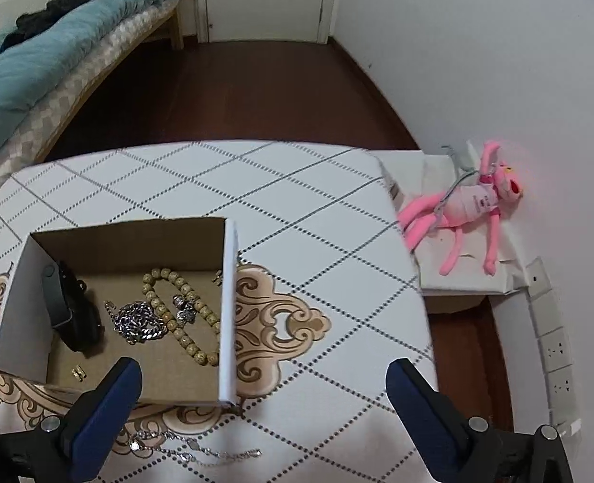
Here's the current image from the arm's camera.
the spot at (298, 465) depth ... 16.8 cm
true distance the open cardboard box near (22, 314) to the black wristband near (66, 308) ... 4.7 cm
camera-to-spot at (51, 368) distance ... 16.9 cm
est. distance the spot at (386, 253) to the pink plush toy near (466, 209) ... 48.0 cm
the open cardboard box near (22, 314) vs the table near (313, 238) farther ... The table
